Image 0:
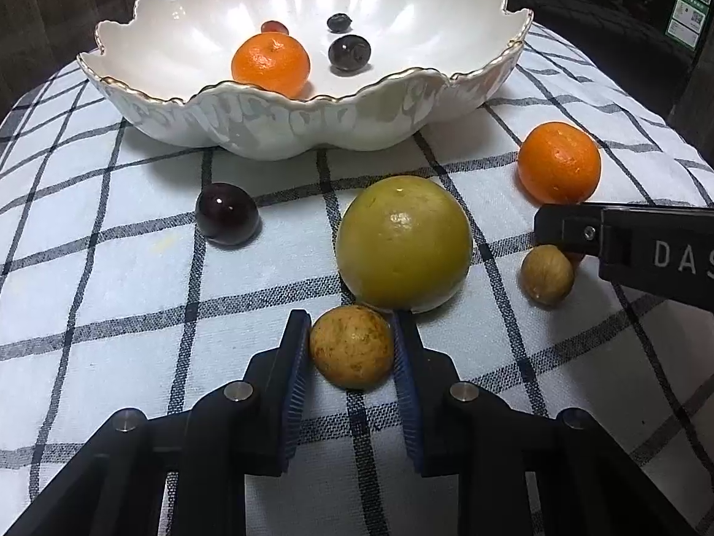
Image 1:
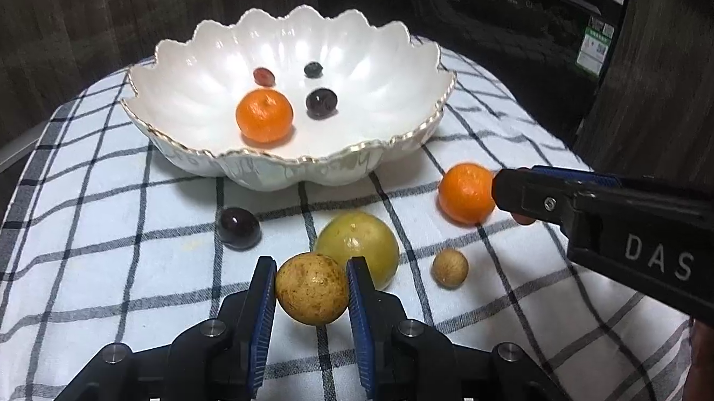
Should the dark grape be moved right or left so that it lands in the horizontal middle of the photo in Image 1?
right

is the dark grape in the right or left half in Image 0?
left

